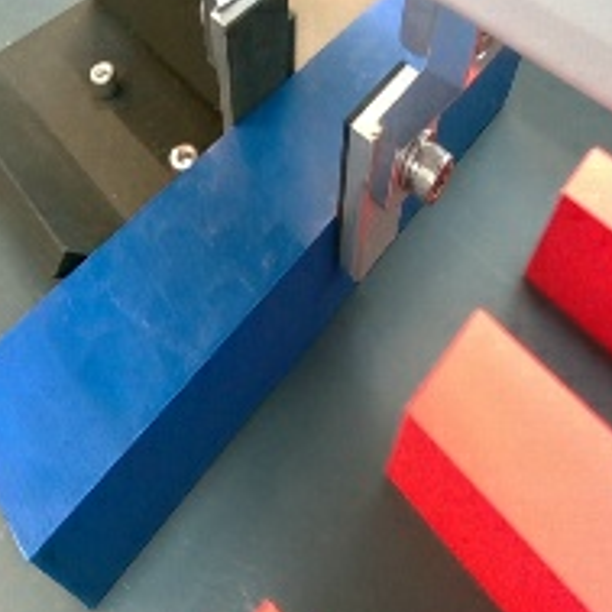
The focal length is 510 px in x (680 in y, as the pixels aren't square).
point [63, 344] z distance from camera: 0.106 meters
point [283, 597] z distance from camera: 0.125 meters
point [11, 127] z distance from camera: 0.157 meters
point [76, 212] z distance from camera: 0.143 meters
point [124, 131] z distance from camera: 0.184 meters
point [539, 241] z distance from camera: 0.161 meters
